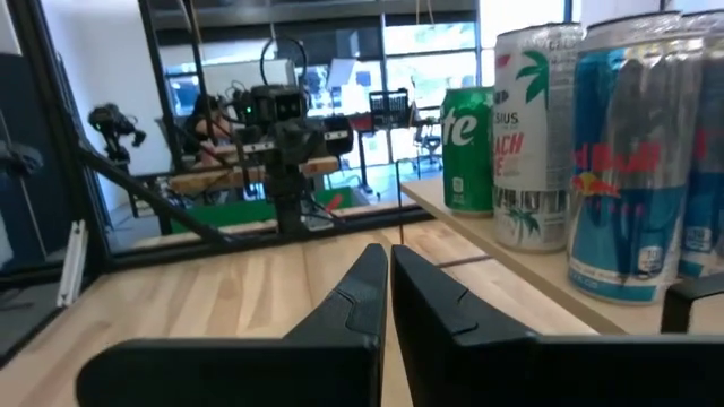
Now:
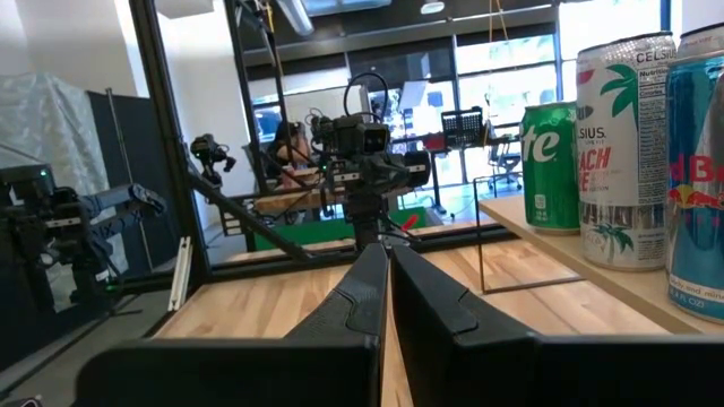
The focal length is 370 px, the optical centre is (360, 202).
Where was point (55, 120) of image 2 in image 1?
out of view
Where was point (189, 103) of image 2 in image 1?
[88, 67]
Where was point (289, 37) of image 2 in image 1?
[207, 2]
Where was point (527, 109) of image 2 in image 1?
[448, 91]
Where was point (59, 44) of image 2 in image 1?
out of view
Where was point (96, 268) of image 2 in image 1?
out of view
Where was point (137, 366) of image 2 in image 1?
on the gripper
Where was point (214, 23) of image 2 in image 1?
out of view
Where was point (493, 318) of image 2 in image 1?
on the gripper
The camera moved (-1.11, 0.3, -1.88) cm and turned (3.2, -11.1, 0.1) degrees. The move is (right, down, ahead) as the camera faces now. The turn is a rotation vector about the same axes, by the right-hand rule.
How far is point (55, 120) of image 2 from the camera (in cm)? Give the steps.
Same point in image 1: out of view, so can't triangulate
Estimated depth ≈ 284.1 cm
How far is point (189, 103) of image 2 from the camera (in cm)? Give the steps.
Same point in image 1: (88, 67)
Lens distortion: small
Without the rotation = (88, 67) rotated by (-3.2, 11.1, -0.1) degrees = (189, 104)
Disparity in y = 104 - 103 = 1 px, too small to triangulate
Estimated depth ≈ 372.1 cm
